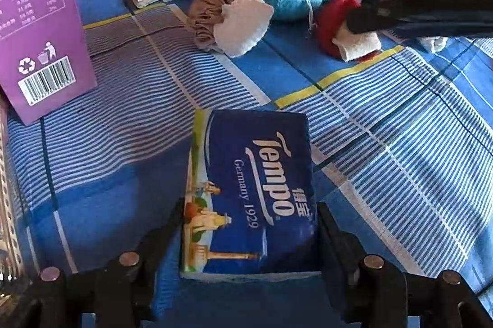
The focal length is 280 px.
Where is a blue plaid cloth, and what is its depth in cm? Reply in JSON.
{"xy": [410, 144], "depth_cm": 15.9}
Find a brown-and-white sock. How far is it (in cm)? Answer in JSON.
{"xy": [228, 22], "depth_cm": 15.9}
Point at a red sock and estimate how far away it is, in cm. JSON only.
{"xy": [331, 25], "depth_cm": 19.4}
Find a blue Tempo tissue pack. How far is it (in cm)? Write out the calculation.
Location: (250, 189)
Endpoints: (186, 193), (316, 199)
Apparent span = sqrt((316 - 186)**2 + (199 - 193)**2) = 130 px
Real span ~ 4.9 cm
Distance = focal length * real span / apparent span = 280 * 4.9 / 130 = 10.6 cm
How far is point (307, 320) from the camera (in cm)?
9.5
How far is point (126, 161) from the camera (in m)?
0.130
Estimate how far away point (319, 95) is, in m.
0.175
